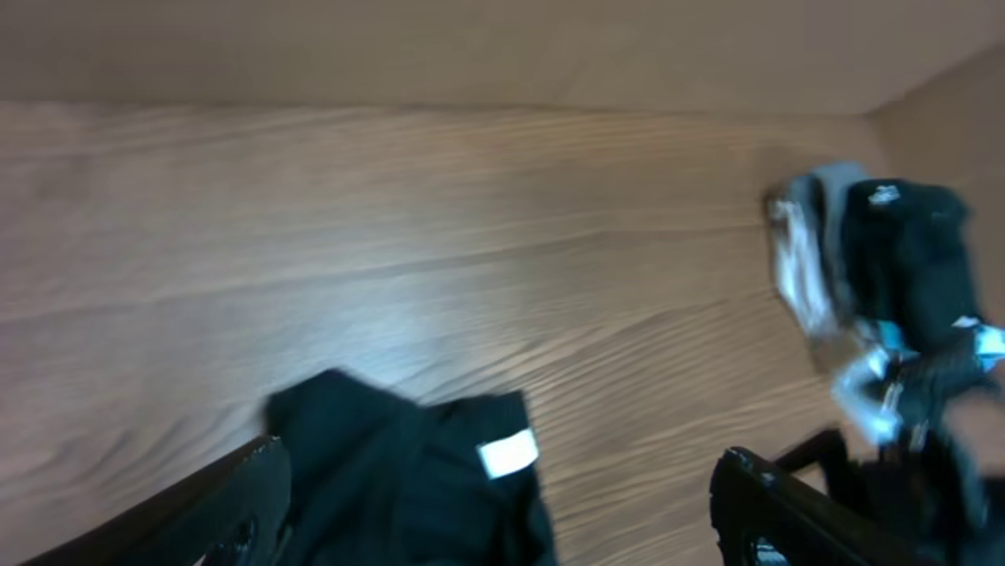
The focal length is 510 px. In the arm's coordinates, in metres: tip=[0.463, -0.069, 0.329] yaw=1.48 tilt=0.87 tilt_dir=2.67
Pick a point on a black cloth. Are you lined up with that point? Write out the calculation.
Black cloth: at (399, 502)
Going straight down, the gripper lands at: (322, 459)
Offset right in the image ≈ 0.055 m
Offset up in the image ≈ -0.028 m
Image right, in the arm's axes = (cos(yaw), sin(yaw)) = (cos(1.48), sin(1.48)) = (0.091, 0.996)
Image up, in the arm's axes = (-sin(yaw), cos(yaw)) = (-0.996, 0.091)
Move = offset right × image right + offset up × image up = 0.055 × (0.091, 0.996) + (-0.028) × (-0.996, 0.091) = (0.033, 0.052) m
Goal = tip + move = (0.463, -0.069) + (0.033, 0.052) = (0.496, -0.017) m
Length of the move = √(0.033² + 0.052²) = 0.062 m
Lined up (within 0.02 m)? 0.062 ≥ 0.02, so no
